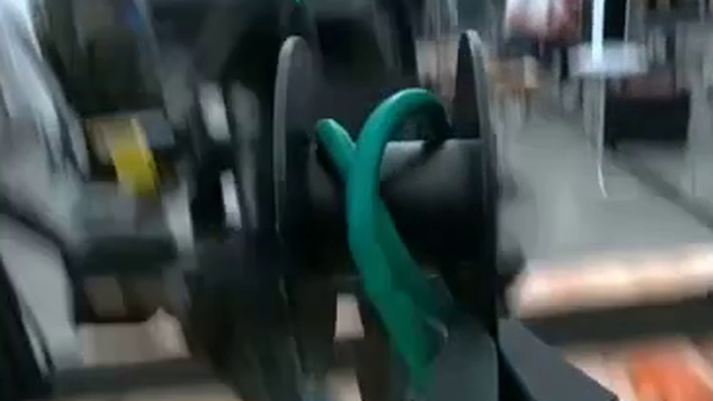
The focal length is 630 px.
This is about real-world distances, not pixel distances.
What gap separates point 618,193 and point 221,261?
320.8 centimetres

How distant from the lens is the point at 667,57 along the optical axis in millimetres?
4571

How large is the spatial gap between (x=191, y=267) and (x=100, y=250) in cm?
3.1

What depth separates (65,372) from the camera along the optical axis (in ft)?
2.068

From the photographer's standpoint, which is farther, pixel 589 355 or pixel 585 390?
pixel 589 355

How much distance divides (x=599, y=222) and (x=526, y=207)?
390 millimetres

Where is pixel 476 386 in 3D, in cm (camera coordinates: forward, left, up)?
(7.5, -1.5, -2.3)

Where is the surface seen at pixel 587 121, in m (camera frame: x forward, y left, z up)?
(4.272, -1.601, 0.545)

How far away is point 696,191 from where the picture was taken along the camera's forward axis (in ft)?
9.957

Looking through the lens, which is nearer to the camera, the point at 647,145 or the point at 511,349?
the point at 511,349

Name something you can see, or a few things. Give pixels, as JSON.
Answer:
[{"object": "black spool", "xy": [443, 193]}]

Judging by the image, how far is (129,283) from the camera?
0.772 feet

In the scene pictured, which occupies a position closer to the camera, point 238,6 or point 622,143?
point 238,6

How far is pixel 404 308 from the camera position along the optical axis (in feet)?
0.381

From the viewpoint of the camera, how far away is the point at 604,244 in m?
2.580

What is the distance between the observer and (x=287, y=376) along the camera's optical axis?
0.711 ft

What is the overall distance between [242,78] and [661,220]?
2.866 metres

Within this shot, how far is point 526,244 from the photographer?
104.78 inches
